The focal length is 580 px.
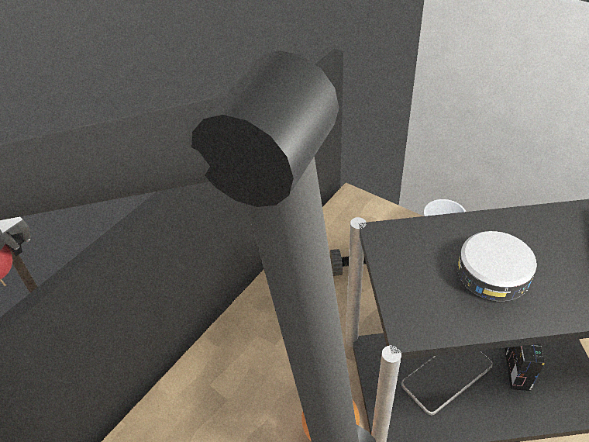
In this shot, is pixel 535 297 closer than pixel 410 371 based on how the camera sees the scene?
Yes

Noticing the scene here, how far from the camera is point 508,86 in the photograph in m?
1.240

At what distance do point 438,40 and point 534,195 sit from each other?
432mm

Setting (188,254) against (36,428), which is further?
(188,254)

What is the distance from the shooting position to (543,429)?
33.08 inches

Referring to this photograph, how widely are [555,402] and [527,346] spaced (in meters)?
0.107

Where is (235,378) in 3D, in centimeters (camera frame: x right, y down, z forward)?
(-9.4, 25.2, 93.4)

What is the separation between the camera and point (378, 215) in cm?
117.5

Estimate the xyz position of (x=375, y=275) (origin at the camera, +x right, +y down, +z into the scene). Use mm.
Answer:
(98, 66, 704)

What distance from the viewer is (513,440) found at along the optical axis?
836 mm

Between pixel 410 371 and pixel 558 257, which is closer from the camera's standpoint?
pixel 558 257

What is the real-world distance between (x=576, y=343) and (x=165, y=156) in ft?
2.714

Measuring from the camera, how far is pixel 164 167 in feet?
1.154

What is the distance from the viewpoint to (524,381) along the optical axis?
86.5 cm

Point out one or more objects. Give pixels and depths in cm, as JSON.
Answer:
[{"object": "can", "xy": [496, 266], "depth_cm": 66.2}, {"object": "phone", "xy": [445, 378], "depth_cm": 89.3}]

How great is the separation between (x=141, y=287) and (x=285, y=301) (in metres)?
0.452

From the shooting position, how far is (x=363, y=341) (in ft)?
3.130

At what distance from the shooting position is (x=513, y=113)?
1273 mm
